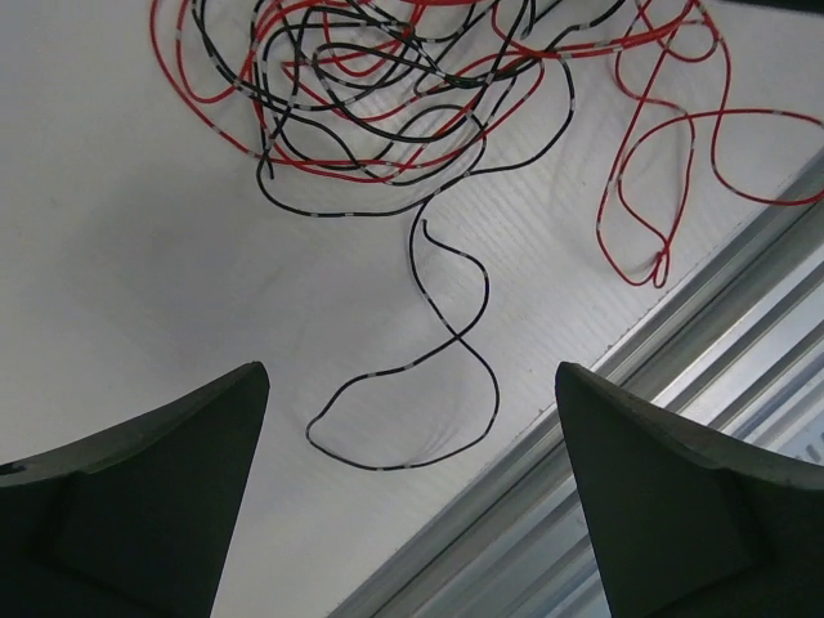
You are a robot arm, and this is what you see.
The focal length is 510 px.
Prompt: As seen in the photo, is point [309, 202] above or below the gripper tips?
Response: above

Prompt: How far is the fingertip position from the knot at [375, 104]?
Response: 10.0 cm

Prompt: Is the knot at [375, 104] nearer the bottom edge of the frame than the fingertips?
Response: no

